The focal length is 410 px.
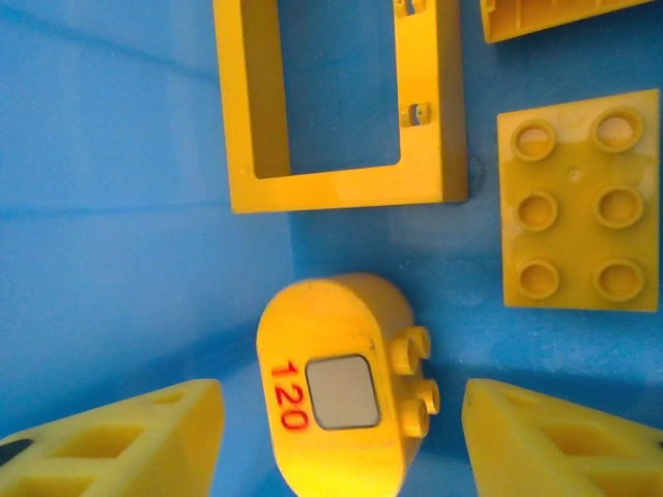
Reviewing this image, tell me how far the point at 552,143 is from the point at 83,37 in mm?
109

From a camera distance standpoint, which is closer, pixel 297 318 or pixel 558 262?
pixel 558 262

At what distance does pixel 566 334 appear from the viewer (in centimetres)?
11.3

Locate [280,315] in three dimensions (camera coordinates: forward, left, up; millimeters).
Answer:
(118, 16, -19)

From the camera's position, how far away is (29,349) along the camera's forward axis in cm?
8.1

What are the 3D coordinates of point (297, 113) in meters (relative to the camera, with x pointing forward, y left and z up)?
(0.138, 0.013, 0.046)

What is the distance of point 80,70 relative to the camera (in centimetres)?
9.1

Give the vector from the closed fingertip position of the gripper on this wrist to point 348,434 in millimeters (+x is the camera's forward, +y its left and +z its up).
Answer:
(20, -2, -16)

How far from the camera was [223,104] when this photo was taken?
11.8 centimetres

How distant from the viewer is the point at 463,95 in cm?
11.1

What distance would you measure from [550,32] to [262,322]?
11.1cm

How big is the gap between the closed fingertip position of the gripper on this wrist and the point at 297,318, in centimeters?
3.0

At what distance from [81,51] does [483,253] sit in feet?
0.377

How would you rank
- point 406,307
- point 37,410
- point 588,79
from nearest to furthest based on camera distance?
point 37,410, point 588,79, point 406,307

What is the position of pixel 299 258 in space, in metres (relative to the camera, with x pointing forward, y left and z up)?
(0.151, 0.014, -0.003)

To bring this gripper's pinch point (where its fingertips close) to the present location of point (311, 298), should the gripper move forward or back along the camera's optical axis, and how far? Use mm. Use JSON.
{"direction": "forward", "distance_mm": 20}

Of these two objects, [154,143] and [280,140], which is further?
[280,140]

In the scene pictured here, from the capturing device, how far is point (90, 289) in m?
0.092

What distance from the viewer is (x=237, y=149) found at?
0.118m

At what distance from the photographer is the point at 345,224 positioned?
140 mm

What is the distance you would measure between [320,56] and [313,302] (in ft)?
0.262

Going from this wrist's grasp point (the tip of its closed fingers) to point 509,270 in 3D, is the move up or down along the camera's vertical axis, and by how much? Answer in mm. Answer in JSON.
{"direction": "up", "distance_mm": 30}

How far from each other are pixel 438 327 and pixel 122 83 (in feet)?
0.369

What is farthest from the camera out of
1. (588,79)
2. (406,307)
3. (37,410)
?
(406,307)

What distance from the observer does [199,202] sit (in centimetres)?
11.9

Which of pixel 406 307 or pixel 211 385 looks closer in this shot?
pixel 211 385

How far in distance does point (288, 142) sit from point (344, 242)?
3.9 centimetres
